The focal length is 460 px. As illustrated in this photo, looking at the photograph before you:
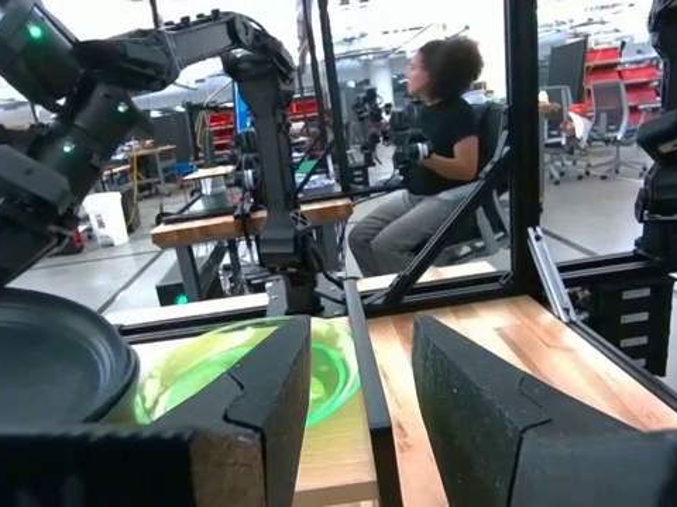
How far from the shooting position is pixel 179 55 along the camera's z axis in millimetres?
482

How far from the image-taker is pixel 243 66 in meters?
0.623

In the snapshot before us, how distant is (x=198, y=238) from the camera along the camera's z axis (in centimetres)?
165.4

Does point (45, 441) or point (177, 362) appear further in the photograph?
point (177, 362)

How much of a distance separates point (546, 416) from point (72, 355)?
0.387 metres

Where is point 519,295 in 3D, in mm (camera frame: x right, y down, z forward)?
(295, 68, 751)

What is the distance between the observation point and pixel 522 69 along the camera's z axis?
2.111 ft

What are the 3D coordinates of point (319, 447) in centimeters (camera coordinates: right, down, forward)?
(-1.1, 10.6, 24.9)

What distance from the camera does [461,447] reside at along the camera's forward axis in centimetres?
7.6

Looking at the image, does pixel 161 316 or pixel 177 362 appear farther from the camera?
pixel 161 316

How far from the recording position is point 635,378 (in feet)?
1.681

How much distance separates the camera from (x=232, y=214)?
1745 mm

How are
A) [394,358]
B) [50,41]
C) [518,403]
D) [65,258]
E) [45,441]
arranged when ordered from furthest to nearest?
[65,258] → [394,358] → [50,41] → [518,403] → [45,441]

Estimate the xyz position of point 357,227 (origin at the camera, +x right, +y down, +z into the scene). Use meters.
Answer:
(0.085, -0.119, 2.098)

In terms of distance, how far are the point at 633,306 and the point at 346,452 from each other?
0.713 meters

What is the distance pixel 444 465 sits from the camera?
8.4 centimetres

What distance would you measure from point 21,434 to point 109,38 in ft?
1.505

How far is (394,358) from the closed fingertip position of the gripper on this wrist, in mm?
527

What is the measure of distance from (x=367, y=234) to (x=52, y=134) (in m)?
1.761

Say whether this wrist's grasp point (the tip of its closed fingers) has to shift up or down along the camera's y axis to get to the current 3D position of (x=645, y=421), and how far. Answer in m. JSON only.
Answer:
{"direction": "down", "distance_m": 0.144}

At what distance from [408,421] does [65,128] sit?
0.431 meters

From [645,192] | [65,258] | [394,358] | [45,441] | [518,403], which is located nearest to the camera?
[45,441]

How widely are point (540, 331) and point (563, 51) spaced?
519.9 cm

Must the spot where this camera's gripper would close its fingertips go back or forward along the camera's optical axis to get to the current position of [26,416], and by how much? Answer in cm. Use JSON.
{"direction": "forward", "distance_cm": 19.9}

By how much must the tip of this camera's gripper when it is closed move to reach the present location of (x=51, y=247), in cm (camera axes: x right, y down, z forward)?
(-24.5, -2.5, 25.9)

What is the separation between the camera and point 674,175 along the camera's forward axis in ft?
2.357

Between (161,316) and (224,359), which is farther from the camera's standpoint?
(161,316)
